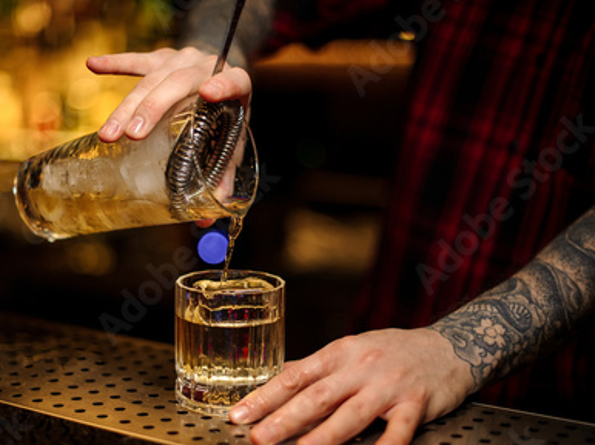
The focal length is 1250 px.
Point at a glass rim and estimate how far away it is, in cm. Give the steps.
Position in the image: (233, 276)
Edges: (176, 281), (284, 284)
Span in the image = √((284 - 176)² + (284 - 281)²) = 108 px
Physical span ≈ 8.0 cm
Depth = focal length · physical span / span in the image = 1250 · 8.0 / 108 = 92.6 cm
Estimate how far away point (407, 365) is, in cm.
91.0
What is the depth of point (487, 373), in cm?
96.4
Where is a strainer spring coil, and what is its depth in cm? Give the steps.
Position in the image: (202, 151)
Edges: (171, 211), (231, 100)
Span in the image = √((231 - 171)² + (211 - 100)²) = 126 px
Physical span ≈ 9.0 cm
Depth = focal length · physical span / span in the image = 1250 · 9.0 / 126 = 89.3 cm
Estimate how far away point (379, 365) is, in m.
0.90
